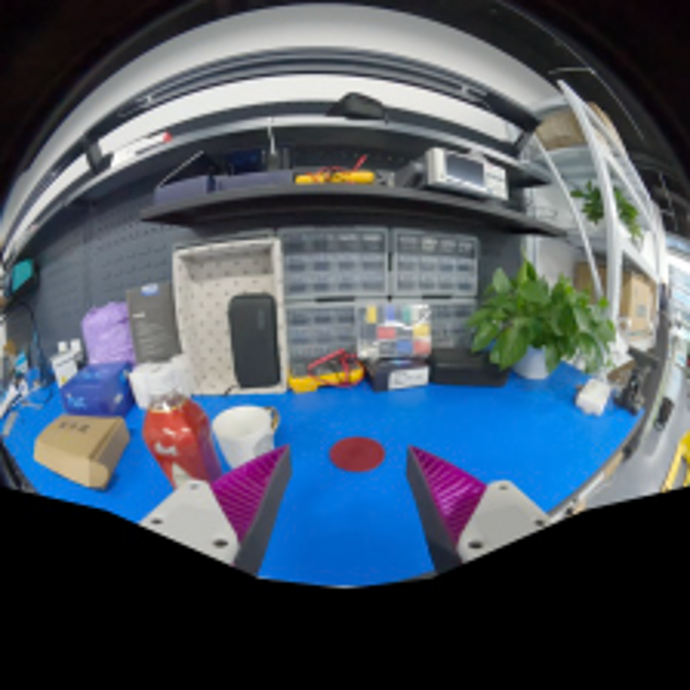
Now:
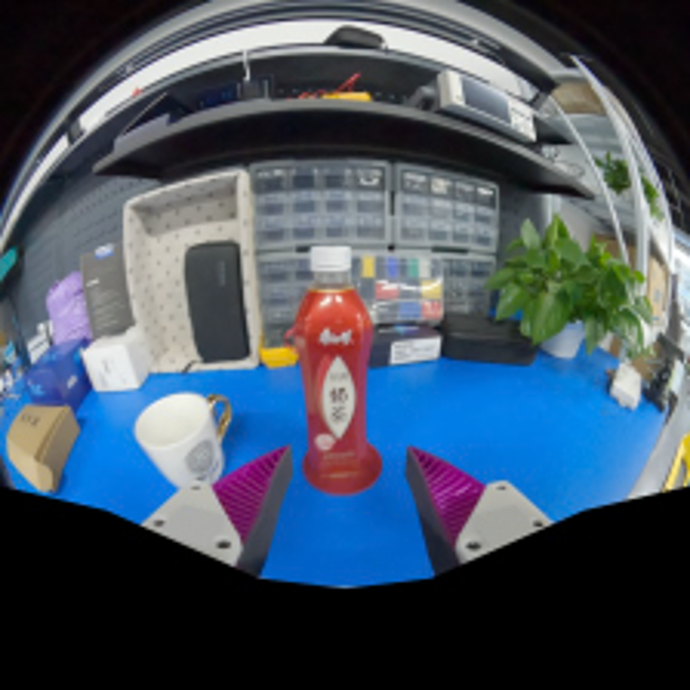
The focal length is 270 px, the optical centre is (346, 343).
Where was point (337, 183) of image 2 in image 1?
[347, 247]
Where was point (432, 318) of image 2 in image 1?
[422, 353]
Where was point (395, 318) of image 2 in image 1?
[393, 354]
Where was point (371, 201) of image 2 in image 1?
[373, 261]
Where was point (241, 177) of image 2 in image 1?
[276, 244]
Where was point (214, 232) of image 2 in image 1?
[250, 284]
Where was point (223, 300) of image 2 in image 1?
[261, 339]
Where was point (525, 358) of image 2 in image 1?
[498, 381]
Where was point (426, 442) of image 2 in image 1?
[415, 440]
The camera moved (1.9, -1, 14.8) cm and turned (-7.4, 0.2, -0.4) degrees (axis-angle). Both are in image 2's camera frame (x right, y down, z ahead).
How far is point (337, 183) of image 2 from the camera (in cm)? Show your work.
Match in image 1: (347, 247)
Lens distortion: too large to triangulate
Estimated depth ~ 45.1 cm
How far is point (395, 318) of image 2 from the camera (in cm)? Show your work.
Match in image 1: (393, 354)
Lens distortion: small
Without the rotation = (393, 354) rotated by (7.4, -0.2, 0.4) degrees = (392, 319)
Disparity in x = 392 - 395 = -3 px, too small to triangulate
Estimated depth ~ 51.9 cm
